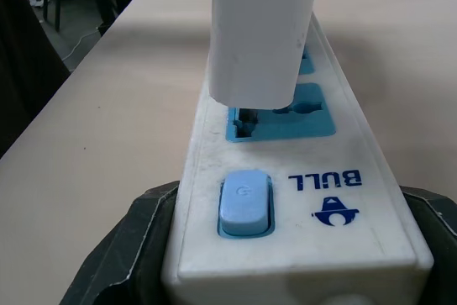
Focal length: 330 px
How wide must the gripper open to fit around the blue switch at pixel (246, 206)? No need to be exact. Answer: 11 mm wide.
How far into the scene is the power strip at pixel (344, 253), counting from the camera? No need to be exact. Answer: Roughly 63 mm.
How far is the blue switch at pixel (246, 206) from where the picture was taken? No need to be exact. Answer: It's about 69 mm away.
